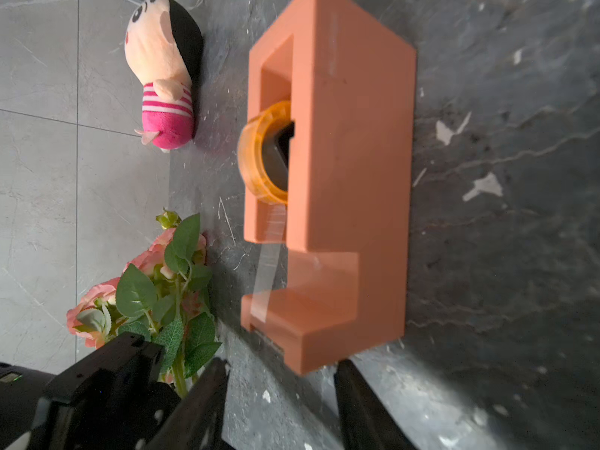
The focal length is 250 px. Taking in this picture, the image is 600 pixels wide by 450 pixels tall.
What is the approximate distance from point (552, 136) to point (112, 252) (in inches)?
28.05

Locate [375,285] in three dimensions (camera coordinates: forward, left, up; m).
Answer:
(0.096, -0.028, -0.021)

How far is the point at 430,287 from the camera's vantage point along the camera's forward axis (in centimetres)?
10.2

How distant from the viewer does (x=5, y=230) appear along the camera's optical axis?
45.8cm

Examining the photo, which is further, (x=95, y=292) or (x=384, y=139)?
(x=95, y=292)

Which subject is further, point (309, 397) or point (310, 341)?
point (309, 397)

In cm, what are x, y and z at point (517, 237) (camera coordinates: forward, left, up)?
(8.2, -6.7, -0.4)

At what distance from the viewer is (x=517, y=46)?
0.083m

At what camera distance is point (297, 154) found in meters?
0.078

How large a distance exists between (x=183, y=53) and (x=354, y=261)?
1.239 feet

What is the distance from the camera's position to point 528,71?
8.1 centimetres

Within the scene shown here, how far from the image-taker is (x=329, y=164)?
0.259 ft

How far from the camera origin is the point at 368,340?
9.5cm

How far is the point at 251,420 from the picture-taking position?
21.9 centimetres

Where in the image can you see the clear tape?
(266, 269)

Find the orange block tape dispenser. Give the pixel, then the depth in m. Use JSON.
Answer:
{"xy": [357, 156], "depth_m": 0.087}

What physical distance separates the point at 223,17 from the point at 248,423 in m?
0.407

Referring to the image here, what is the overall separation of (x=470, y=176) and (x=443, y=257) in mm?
29

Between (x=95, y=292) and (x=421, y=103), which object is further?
(x=95, y=292)
